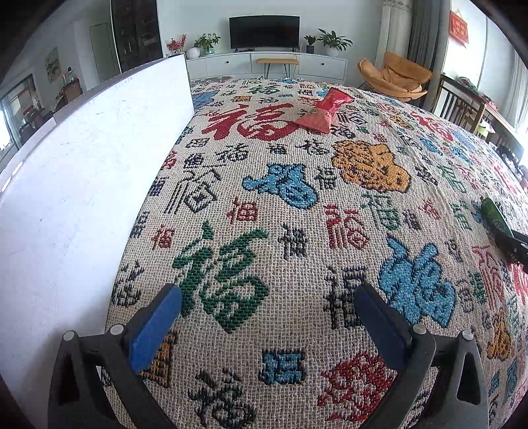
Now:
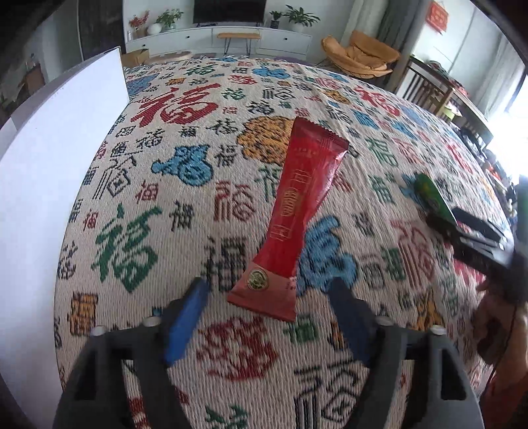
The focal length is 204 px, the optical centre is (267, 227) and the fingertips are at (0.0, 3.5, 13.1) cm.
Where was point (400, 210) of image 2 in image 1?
[475, 236]
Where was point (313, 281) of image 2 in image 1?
[425, 309]
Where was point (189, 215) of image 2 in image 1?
[302, 241]
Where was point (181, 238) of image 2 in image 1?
[297, 268]
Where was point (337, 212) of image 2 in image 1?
[434, 240]
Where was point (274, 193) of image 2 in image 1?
[381, 220]
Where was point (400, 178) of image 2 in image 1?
[470, 205]
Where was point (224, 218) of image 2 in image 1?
[341, 246]
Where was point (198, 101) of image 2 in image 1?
[275, 119]
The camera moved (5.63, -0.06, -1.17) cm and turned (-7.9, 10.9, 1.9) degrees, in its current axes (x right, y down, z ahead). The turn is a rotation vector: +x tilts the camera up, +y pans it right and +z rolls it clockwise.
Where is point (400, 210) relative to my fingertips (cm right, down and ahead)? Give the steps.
Match in image 1: (475, 236)
Lens distortion: too large to triangulate
Depth by eye ≈ 18.3 cm
Right of the camera ≈ 14.2 cm
Down from the camera ≈ -1.8 cm
From the fingertips = (right, down, depth) − fingertips = (14.2, -1.8, 18.3) − (0.0, 3.5, 13.1) = (14.2, -5.3, 5.2) cm
Between the fingers? no
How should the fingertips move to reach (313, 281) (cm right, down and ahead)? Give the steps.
Match in image 1: (425, 309)
Lens distortion: too large to triangulate
Depth by eye ≈ 13.6 cm
Right of the camera ≈ 3.2 cm
Down from the camera ≈ 3.8 cm
From the fingertips = (right, down, depth) − fingertips = (3.2, 3.8, 13.6) − (0.0, 3.5, 13.1) = (3.2, 0.3, 0.5) cm
Between the fingers? maybe
